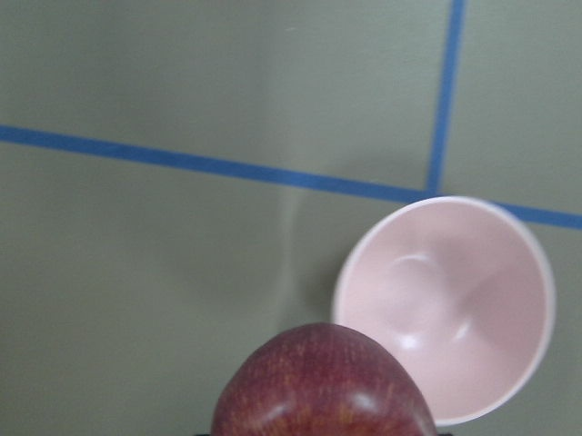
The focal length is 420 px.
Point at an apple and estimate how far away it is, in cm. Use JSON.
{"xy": [322, 379], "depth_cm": 15.2}
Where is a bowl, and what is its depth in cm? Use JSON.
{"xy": [447, 282], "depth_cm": 29.1}
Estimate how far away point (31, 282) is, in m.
0.274
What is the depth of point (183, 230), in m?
0.276
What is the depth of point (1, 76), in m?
0.265
